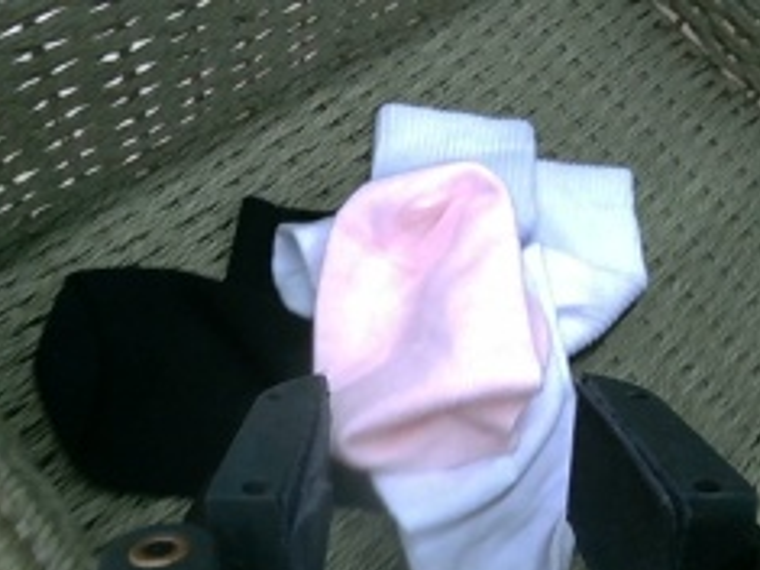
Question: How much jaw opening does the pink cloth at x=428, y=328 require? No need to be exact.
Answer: 7 cm

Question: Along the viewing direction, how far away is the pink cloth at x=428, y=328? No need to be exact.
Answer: 22 cm

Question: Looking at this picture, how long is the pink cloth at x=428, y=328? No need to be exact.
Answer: 10 cm

